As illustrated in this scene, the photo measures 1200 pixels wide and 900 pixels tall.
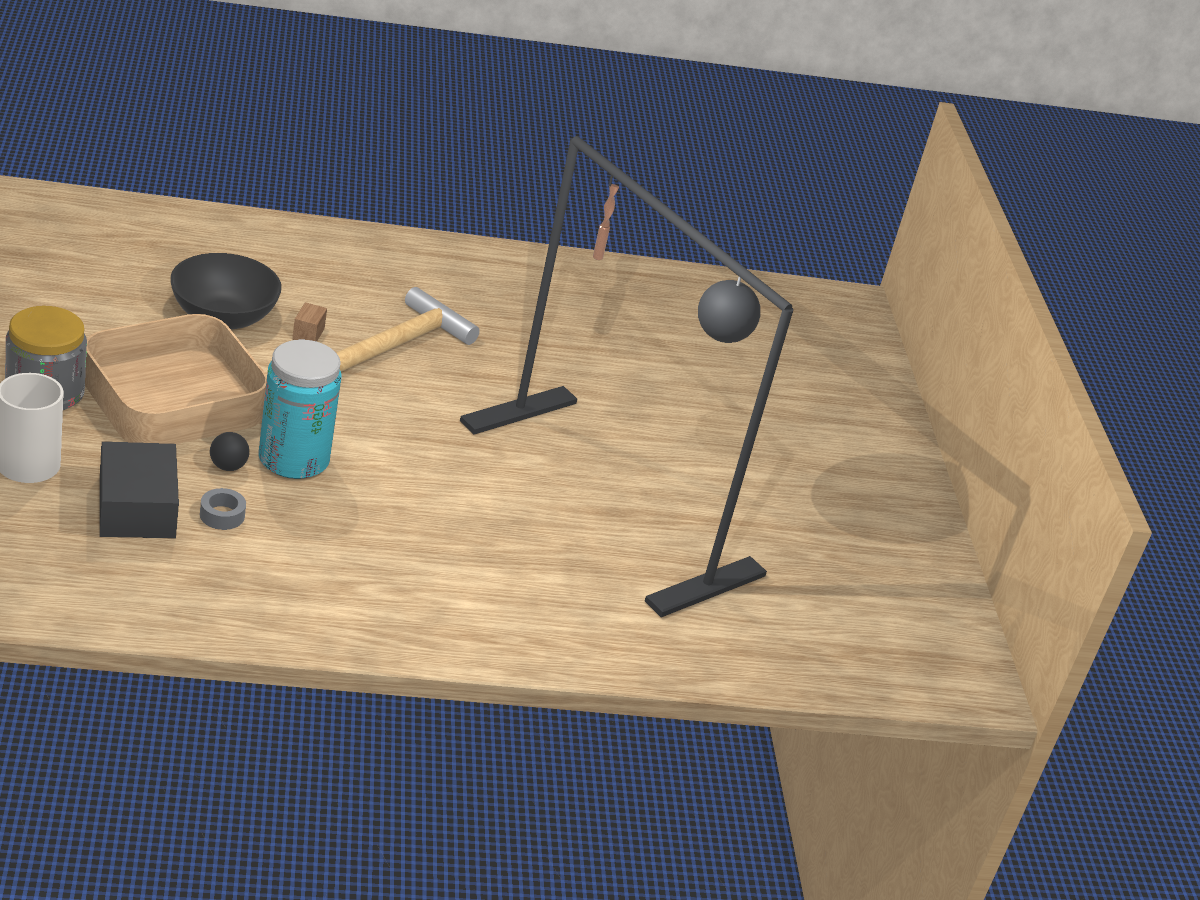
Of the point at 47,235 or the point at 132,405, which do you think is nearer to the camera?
the point at 132,405

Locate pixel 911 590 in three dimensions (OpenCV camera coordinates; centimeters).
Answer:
(36.6, 16.5, 234.3)

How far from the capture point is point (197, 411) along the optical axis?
7.501 feet

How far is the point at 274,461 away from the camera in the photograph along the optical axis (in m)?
2.273

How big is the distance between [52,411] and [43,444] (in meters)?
0.042

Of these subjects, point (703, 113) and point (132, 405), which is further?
point (703, 113)

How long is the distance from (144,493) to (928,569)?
91.8cm

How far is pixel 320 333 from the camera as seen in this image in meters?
2.523

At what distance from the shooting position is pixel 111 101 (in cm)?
446.3

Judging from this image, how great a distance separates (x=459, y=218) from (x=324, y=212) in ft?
0.969

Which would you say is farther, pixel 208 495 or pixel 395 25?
pixel 395 25

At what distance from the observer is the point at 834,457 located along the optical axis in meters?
2.531

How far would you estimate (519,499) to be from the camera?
2338mm

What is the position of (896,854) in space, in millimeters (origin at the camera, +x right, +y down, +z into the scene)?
(385, 525, 2590)

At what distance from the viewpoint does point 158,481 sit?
216.0cm

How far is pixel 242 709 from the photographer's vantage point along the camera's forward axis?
3.052m

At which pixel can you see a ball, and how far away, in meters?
(729,311), 2.083 meters

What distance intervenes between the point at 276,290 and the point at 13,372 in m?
0.377
